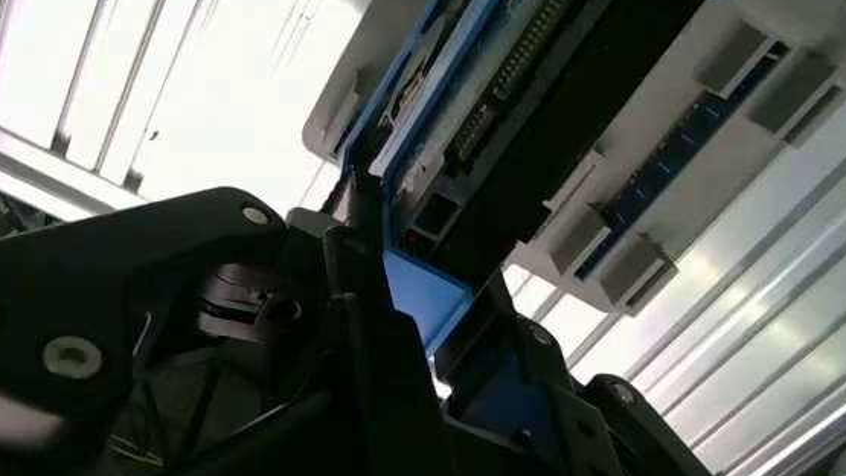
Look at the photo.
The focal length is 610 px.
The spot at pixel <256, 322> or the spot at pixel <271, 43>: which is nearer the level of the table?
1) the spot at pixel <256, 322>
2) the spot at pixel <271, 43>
2) the spot at pixel <271, 43>
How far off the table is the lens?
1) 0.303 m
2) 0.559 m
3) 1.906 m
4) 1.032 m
1) 0.303 m
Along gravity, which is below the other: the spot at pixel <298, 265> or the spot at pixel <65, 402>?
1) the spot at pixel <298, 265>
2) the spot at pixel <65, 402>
1) the spot at pixel <298, 265>
